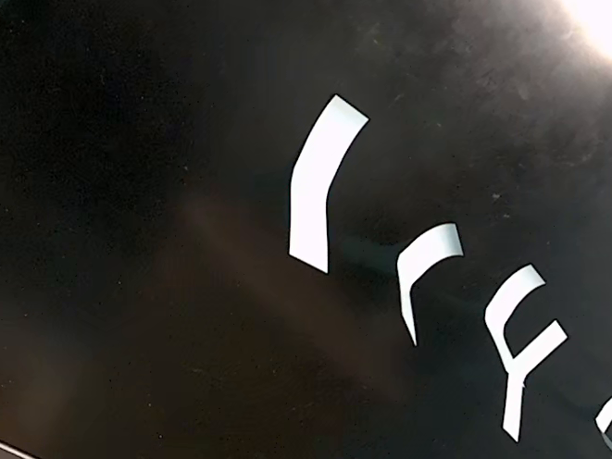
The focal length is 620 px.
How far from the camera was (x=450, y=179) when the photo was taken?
308 mm

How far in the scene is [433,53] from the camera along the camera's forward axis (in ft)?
0.916

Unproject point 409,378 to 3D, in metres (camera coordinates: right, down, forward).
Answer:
(0.059, 0.083, 0.351)

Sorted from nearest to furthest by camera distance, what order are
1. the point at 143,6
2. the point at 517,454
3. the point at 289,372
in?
the point at 143,6 → the point at 289,372 → the point at 517,454

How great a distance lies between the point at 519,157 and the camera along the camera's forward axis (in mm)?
315

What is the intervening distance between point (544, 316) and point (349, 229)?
0.478 feet

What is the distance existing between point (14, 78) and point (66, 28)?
2.5 cm

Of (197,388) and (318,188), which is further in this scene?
(197,388)

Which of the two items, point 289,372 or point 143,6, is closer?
point 143,6

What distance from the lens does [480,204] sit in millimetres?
318

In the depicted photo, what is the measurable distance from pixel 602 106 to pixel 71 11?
24.3 centimetres

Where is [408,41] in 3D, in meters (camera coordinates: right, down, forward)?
(0.042, -0.069, 0.273)

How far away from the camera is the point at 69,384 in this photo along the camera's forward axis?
28.3 centimetres

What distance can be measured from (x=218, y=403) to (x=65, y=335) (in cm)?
8.5

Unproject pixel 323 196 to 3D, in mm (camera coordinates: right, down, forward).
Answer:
(7, -11, 289)

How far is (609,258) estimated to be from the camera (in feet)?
1.196

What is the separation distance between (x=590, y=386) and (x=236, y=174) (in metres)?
0.285

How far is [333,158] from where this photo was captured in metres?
0.283

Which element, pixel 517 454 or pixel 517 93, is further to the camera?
pixel 517 454

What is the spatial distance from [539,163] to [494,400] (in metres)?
0.145

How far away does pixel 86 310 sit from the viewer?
0.272 meters

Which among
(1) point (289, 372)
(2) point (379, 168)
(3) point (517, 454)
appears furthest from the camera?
(3) point (517, 454)

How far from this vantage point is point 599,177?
0.337m
